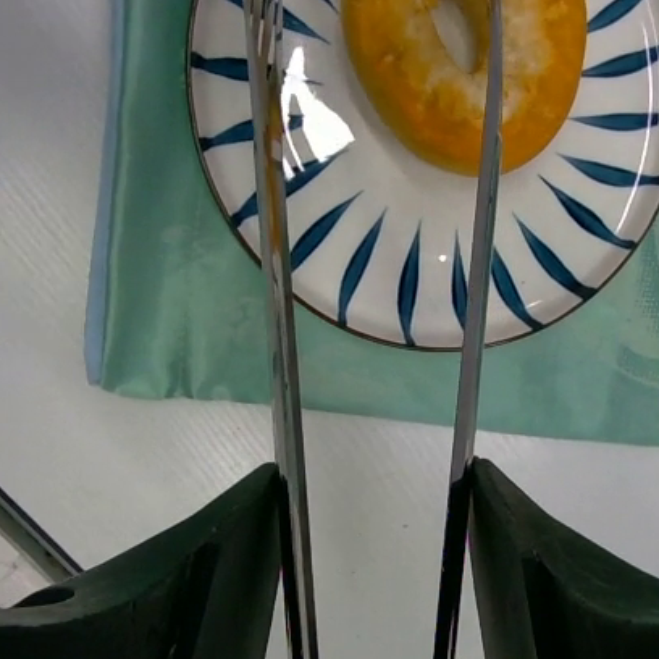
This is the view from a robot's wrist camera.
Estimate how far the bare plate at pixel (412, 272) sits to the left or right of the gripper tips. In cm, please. 1.2cm right to line up with the bare plate at pixel (412, 272).
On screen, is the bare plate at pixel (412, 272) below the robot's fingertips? No.
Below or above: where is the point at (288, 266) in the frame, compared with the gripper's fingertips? In the frame, the point at (288, 266) is above the gripper's fingertips.
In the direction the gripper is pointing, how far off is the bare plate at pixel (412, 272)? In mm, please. Roughly 130mm ahead of the tips.
